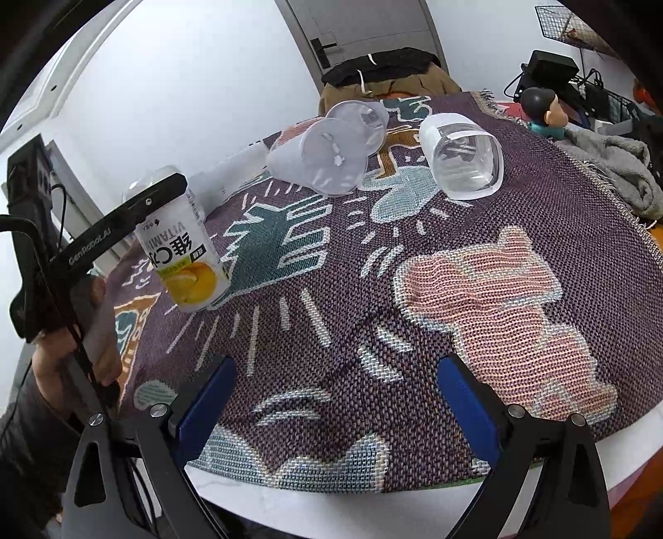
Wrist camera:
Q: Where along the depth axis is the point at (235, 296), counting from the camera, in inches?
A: approximately 8.8 inches
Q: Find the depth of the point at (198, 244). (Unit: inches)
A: approximately 7.5 inches
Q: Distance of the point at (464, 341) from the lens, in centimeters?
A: approximately 12.6 centimeters
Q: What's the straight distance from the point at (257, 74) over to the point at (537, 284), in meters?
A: approximately 1.879 meters
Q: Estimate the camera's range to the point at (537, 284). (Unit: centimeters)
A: approximately 12.5 centimeters
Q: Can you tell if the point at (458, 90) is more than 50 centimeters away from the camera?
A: yes
